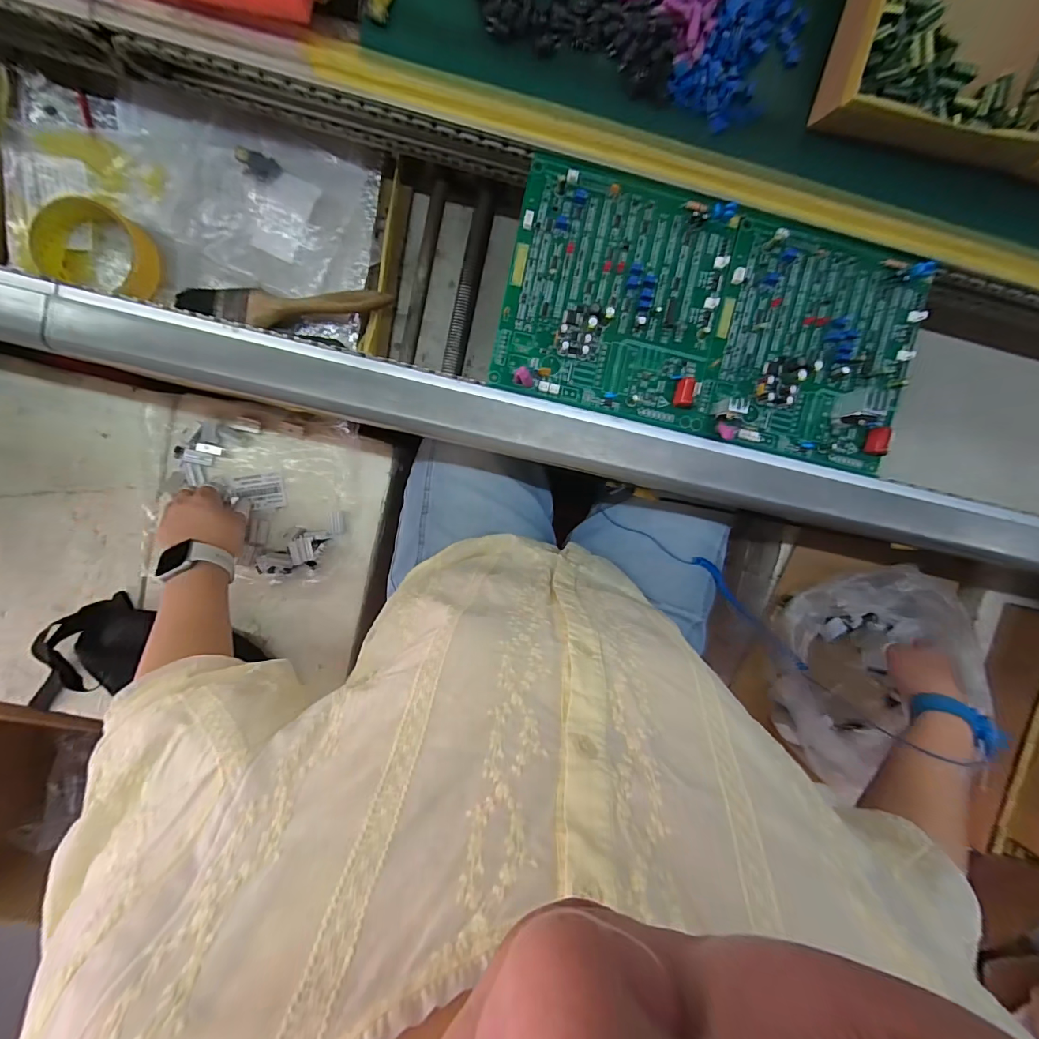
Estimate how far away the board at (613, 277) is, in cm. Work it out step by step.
Edges: (645, 181), (592, 409)
Real size ≈ 19.5 cm
Size in pixels = √((645 − 592)² + (409 − 181)²) = 234 px
Focal length ≈ 440 px
Distance = focal length × real size ÷ size in pixels = 440 × 19.5 ÷ 234 = 36.7 cm
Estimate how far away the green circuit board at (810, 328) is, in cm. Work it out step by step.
Edges: (842, 237), (787, 456)
Real size ≈ 19.1 cm
Size in pixels = √((842 − 787)² + (456 − 237)²) = 226 px
Distance = focal length × real size ÷ size in pixels = 440 × 19.1 ÷ 226 = 37.2 cm
